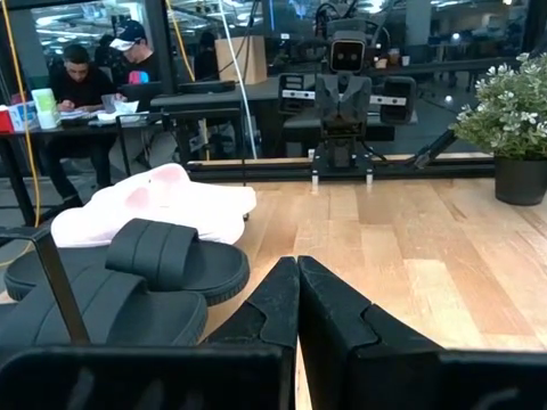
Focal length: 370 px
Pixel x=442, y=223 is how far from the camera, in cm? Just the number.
56.7
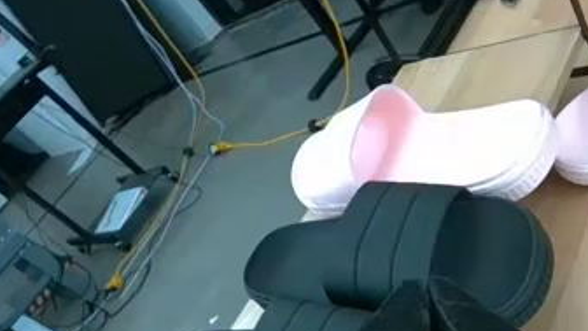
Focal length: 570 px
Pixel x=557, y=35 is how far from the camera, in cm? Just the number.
47.5
